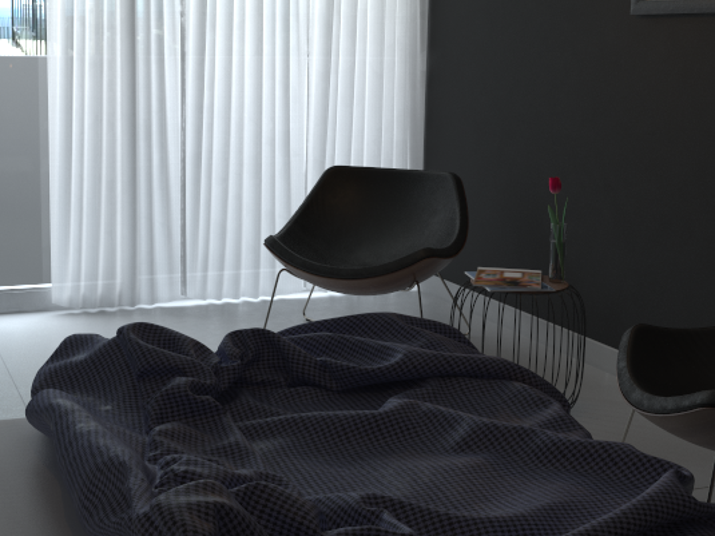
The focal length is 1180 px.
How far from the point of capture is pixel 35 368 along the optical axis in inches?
173

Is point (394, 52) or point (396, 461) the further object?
point (394, 52)

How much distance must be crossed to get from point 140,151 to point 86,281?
641 mm

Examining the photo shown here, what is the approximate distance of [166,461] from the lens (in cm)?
181

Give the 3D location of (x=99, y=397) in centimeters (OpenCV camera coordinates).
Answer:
(-49, 25, 224)

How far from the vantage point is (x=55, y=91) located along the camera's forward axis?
5.09 m

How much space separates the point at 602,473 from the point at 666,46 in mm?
2549

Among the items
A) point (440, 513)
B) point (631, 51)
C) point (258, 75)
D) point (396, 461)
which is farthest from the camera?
point (258, 75)

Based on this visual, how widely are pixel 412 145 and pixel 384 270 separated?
151 cm

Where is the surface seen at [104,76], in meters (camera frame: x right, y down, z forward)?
(-1.13, -0.85, 5.17)

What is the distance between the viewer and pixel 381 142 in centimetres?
571

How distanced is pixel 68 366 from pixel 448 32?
142 inches

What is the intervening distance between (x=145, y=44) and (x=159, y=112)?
0.31 m

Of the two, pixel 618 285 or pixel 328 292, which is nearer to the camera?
pixel 618 285

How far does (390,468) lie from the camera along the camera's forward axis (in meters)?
1.99

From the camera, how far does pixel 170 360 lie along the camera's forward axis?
2.23 m

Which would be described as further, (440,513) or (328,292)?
(328,292)

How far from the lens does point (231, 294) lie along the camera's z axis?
5580 mm

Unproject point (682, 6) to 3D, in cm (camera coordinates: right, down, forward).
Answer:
(108, -88, 401)

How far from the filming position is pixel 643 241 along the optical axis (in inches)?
171

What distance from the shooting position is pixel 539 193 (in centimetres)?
494

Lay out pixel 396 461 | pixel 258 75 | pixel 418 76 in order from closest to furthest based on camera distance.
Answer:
pixel 396 461
pixel 258 75
pixel 418 76

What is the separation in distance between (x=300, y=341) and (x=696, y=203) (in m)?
2.07
